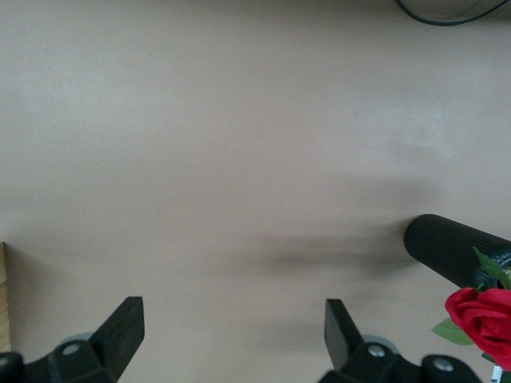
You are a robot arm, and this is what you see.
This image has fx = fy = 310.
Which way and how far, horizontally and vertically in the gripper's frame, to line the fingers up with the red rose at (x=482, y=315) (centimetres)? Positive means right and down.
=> 19.6, 5.1
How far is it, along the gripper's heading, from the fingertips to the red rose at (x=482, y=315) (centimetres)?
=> 7.9
